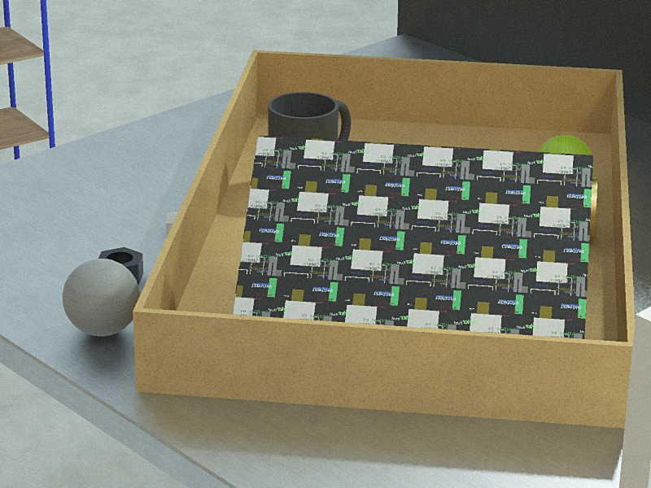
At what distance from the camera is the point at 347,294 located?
4.949 ft

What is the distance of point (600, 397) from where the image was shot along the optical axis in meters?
1.45

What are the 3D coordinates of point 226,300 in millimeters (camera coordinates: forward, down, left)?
(1636, 51, 88)

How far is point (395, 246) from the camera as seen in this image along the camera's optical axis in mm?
1525

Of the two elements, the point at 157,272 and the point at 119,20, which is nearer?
the point at 157,272

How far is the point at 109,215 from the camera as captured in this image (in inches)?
70.71

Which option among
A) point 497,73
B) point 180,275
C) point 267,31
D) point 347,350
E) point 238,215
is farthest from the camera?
point 267,31

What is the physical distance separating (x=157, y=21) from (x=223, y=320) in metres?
2.83

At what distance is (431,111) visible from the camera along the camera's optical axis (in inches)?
78.66

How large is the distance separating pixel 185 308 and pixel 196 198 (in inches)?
4.55

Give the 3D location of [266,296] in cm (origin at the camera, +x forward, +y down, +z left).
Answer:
(151.2, 4.3, 4.9)

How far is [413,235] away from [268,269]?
0.410 ft

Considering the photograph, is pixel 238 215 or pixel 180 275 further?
pixel 238 215

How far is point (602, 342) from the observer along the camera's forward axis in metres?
1.43

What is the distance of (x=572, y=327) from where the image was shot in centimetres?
148.1

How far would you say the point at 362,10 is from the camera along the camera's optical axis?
4.29m

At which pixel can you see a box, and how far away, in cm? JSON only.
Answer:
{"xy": [417, 237], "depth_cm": 152.7}

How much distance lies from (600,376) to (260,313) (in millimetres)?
282
